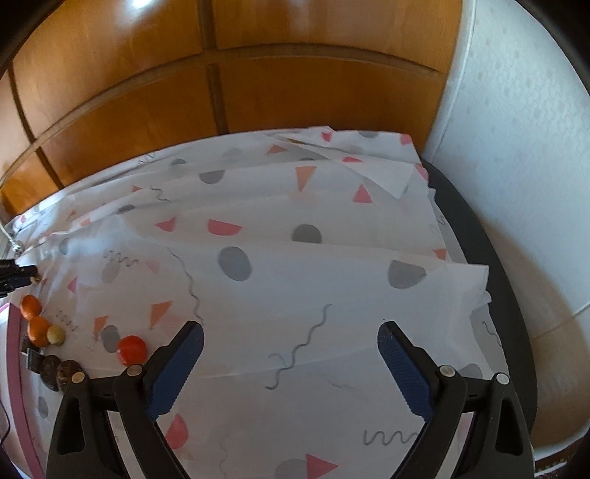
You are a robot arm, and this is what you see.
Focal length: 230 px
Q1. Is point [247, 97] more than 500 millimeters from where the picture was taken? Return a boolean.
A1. False

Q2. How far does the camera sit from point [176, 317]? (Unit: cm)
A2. Point [176, 317] sits about 19 centimeters away.

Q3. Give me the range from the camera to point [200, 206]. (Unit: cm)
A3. Its depth is about 24 centimeters.

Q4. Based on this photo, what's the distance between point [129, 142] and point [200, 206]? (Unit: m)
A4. approx 0.21 meters

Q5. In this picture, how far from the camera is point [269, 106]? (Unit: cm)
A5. Point [269, 106] sits about 28 centimeters away.

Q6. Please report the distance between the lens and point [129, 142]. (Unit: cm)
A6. The depth is 27 centimeters.

